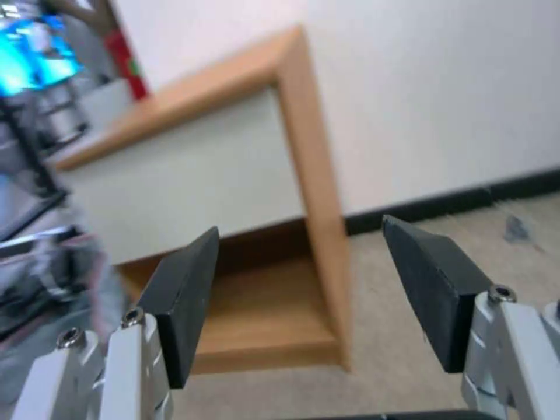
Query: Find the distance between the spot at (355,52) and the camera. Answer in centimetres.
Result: 65.3 centimetres
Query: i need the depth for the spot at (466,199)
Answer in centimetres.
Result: 77.3 centimetres
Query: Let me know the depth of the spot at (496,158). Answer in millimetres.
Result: 720 millimetres
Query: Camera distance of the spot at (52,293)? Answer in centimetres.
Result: 88.1 centimetres
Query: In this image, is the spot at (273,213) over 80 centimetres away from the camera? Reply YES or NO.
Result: NO
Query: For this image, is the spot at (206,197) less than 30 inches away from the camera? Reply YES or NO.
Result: YES
